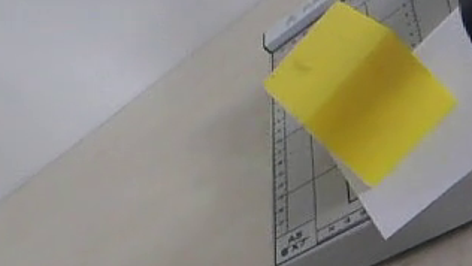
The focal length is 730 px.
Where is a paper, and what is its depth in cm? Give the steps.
Pixel: (353, 84)
Endpoints: (305, 36), (414, 146)
Size in pixels = √((414 - 305)² + (146 - 36)²) = 155 px
Physical size ≈ 8.3 cm
Distance = focal length · physical size / size in pixels = 730 · 8.3 / 155 = 39.1 cm
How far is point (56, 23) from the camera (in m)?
0.74
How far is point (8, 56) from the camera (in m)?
0.77
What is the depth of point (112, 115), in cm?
83.5
